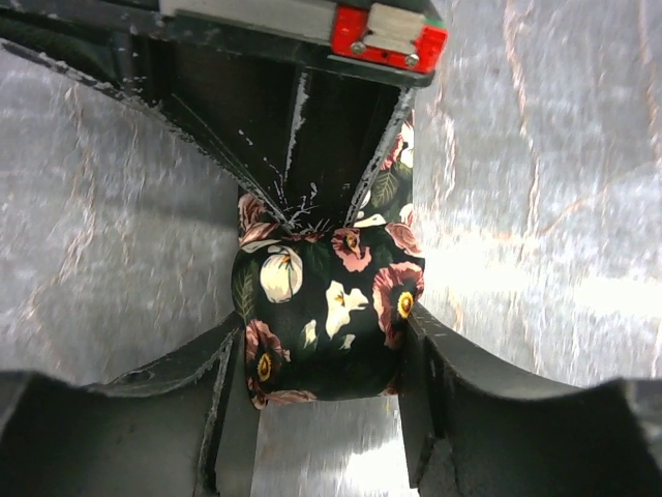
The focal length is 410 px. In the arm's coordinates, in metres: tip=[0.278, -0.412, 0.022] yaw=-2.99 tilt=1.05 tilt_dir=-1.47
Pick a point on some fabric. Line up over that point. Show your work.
Fabric: pixel (325, 300)
Where the gripper would land: (332, 300)
Offset right in the picture: about -0.004 m
Offset up in the picture: about -0.001 m
Picture right, in the arm's axes = (cos(yaw), sin(yaw)) = (cos(-2.99), sin(-2.99)) = (-0.989, -0.151)
Picture up, in the arm's axes = (-sin(yaw), cos(yaw)) = (0.151, -0.989)
Move = offset right * picture right + offset up * picture up = -0.004 * (-0.989, -0.151) + (-0.001) * (0.151, -0.989) = (0.004, 0.002) m
Target = tip + move = (0.278, -0.412) + (0.004, 0.002) = (0.282, -0.410) m
Length of the move = sqrt(0.004^2 + 0.002^2) = 0.004 m
Lined up before moving (within 0.02 m)? 0.004 < 0.02, so yes
